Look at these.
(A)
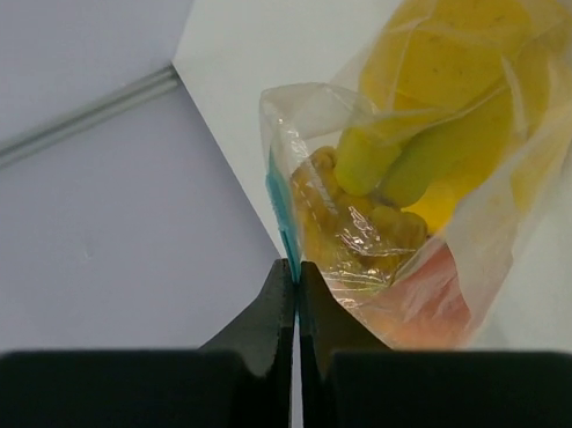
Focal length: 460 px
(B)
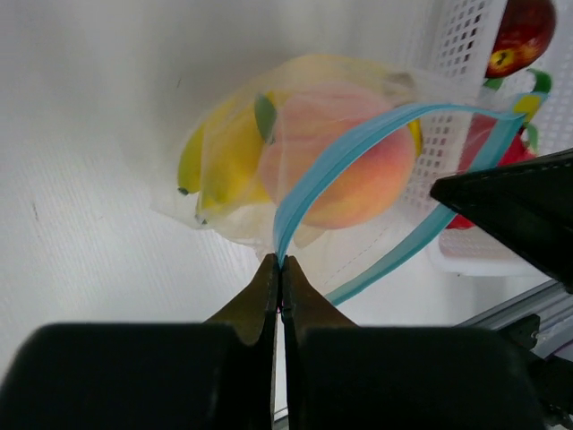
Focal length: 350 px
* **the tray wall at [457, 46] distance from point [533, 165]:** 7 inches.
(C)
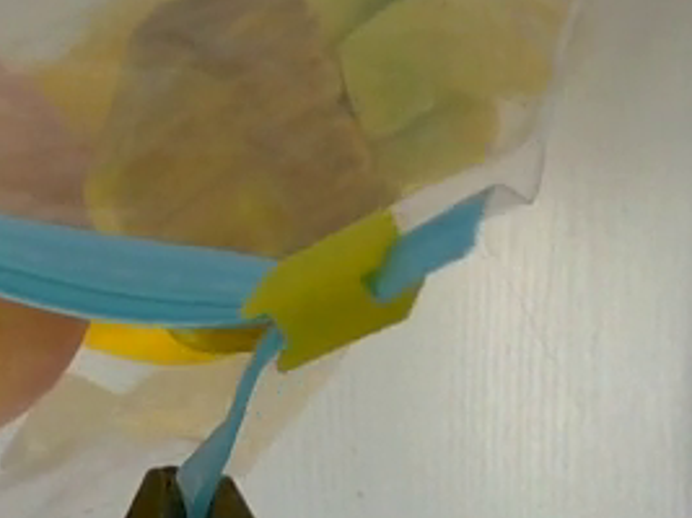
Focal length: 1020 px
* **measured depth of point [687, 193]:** 10 inches.
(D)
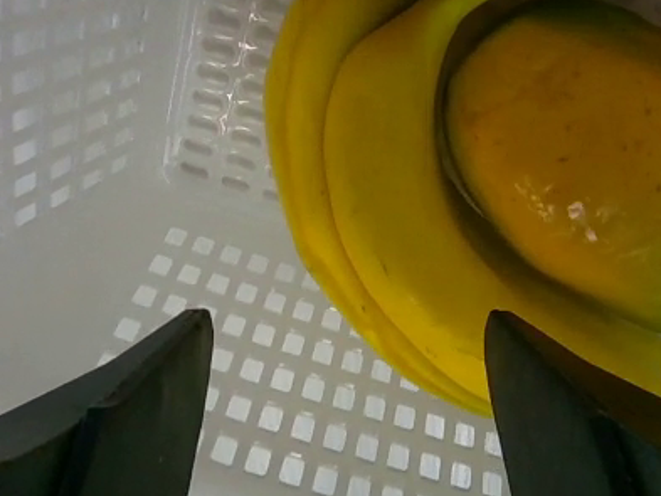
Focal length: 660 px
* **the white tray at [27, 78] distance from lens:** 6 inches.
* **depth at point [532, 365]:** 4 inches.
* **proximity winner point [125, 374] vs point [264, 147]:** Point [125, 374].
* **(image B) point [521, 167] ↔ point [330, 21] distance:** 9 inches.
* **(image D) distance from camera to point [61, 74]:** 7 inches.
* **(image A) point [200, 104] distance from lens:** 29 inches.
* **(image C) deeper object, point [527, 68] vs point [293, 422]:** Point [293, 422].
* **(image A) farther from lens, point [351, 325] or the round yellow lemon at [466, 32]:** The round yellow lemon at [466, 32].
